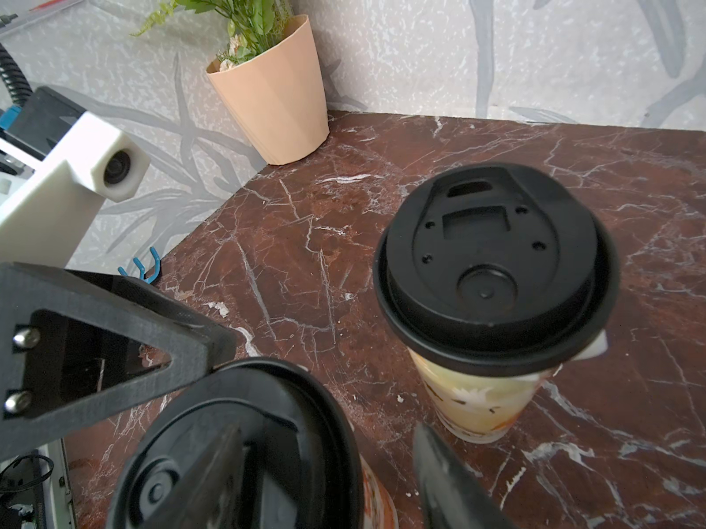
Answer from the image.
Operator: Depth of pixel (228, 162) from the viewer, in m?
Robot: In camera coordinates, pixel (228, 162) has a depth of 0.631 meters.
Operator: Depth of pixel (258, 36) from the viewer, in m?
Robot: In camera coordinates, pixel (258, 36) has a depth of 0.482 meters.
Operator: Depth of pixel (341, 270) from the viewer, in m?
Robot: In camera coordinates, pixel (341, 270) has a depth of 0.383 meters.
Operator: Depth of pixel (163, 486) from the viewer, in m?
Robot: In camera coordinates, pixel (163, 486) has a depth of 0.090 meters.
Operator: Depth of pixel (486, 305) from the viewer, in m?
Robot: In camera coordinates, pixel (486, 305) has a depth of 0.109 meters.
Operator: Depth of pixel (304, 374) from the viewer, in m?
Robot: In camera coordinates, pixel (304, 374) has a depth of 0.117 meters.
